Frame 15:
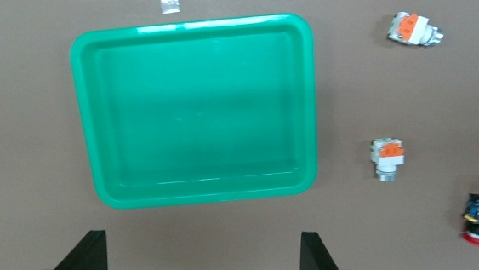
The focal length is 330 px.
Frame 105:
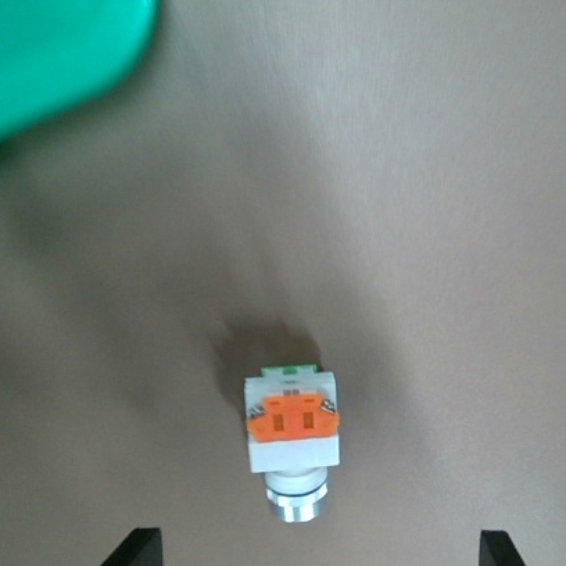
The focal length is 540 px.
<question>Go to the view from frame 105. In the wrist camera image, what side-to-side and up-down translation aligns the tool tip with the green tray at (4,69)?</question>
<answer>10.4 centimetres to the left; 14.8 centimetres up</answer>
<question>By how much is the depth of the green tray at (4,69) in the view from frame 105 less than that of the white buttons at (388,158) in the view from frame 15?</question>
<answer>32.9 centimetres</answer>
